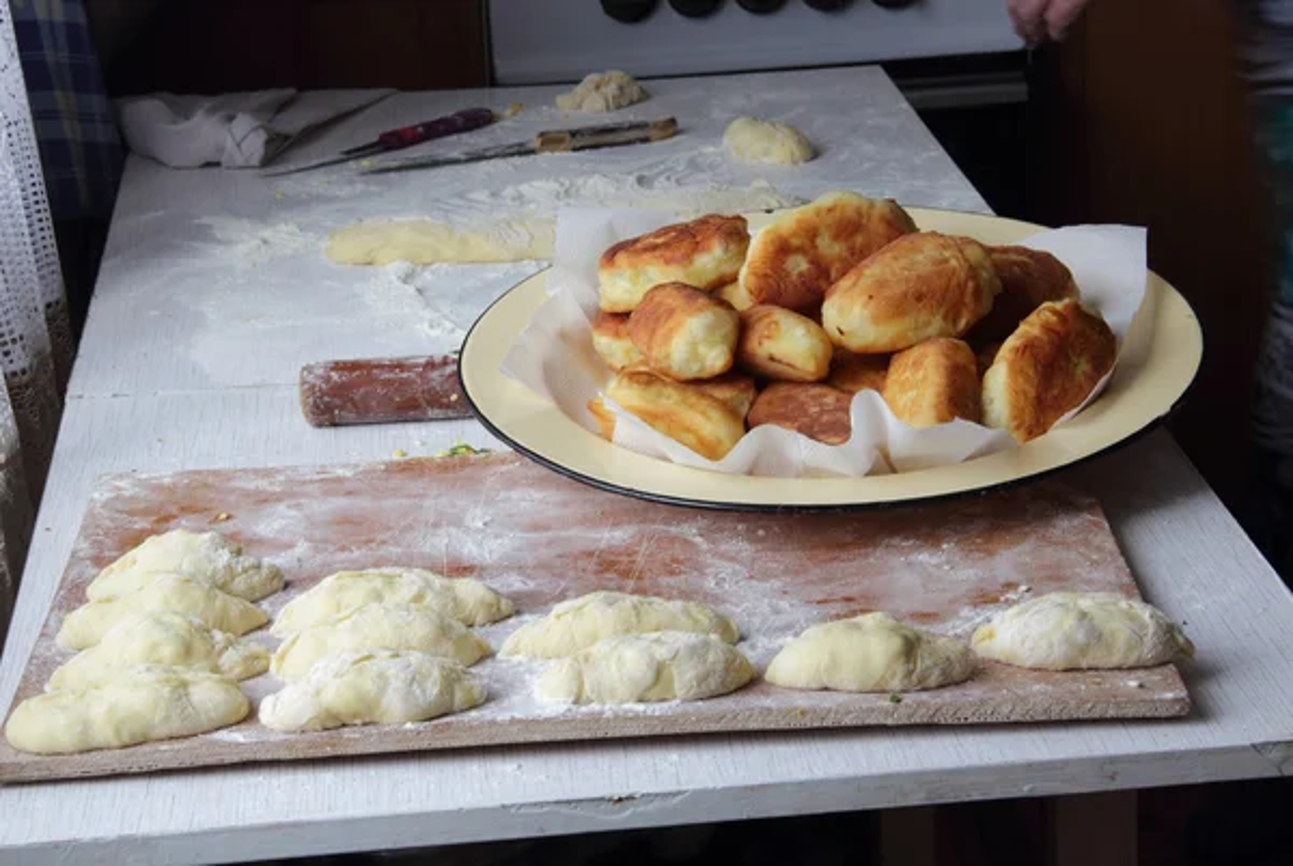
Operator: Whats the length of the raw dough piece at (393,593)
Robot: Around 0.11 m.
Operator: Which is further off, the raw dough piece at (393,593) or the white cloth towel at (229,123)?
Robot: The white cloth towel.
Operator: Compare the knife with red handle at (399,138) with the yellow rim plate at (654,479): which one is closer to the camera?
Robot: The yellow rim plate.
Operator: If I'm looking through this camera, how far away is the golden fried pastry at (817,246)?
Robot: Around 1.28 m.
